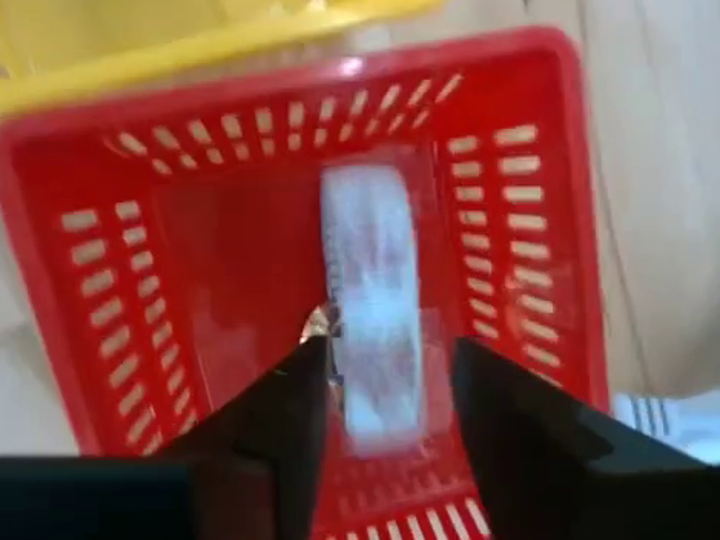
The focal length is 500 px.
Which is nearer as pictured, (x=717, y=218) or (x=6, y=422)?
(x=6, y=422)

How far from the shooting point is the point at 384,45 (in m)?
0.15

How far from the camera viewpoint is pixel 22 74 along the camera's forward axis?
0.431 ft

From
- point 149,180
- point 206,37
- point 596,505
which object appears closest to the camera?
point 596,505

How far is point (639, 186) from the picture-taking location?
0.563 feet

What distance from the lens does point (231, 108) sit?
0.308ft

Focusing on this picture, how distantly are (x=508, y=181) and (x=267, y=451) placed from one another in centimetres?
9.2

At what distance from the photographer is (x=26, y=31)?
0.13 m

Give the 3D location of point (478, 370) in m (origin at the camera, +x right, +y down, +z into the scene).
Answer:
(0.021, 0.018, 0.090)

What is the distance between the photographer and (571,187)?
0.11 m

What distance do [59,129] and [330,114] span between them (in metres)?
0.05

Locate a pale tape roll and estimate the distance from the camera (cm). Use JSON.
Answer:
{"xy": [375, 325], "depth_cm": 12.3}

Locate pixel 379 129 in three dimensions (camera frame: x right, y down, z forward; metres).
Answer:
(0.005, -0.038, 0.136)

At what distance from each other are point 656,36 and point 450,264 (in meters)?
0.10

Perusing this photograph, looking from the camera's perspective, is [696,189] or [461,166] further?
[696,189]

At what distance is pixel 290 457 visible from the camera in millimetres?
68

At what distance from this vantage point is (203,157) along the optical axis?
0.12 metres
